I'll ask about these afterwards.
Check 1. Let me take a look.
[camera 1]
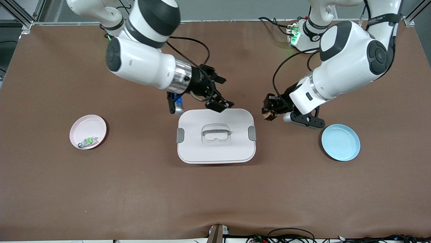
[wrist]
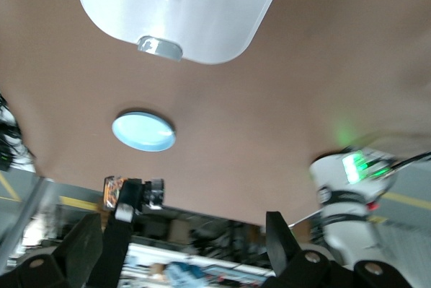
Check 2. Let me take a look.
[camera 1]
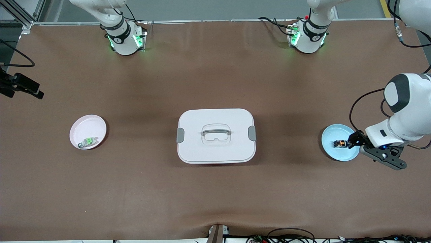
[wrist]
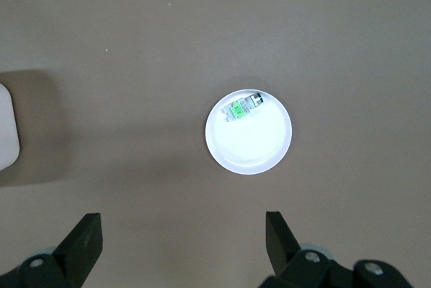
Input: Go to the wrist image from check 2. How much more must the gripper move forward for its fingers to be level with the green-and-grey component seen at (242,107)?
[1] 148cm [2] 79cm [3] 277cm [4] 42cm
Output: 4
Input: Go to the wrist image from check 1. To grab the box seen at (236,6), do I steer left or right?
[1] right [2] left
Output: 1
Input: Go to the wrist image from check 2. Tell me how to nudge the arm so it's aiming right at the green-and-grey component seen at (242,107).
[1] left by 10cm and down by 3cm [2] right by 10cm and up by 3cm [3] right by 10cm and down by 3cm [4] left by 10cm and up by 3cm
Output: 2
